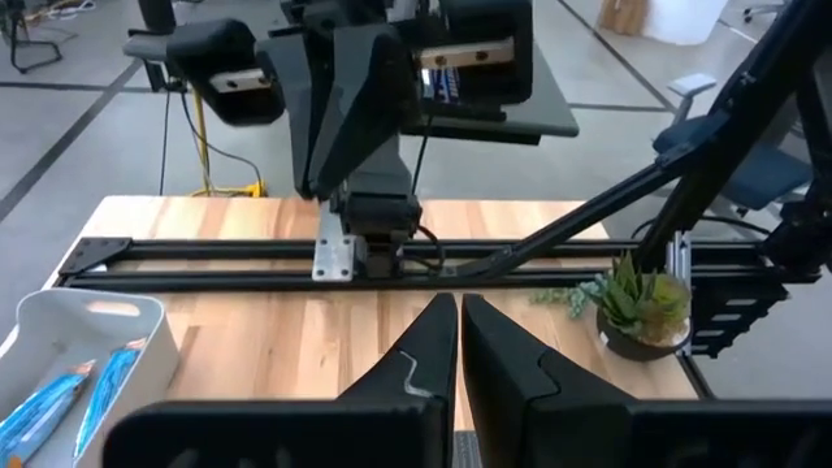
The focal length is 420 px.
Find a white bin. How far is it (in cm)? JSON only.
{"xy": [680, 21], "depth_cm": 343.5}
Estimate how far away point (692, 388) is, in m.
0.479
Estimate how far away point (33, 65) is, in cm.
256.9
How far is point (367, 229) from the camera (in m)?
0.468
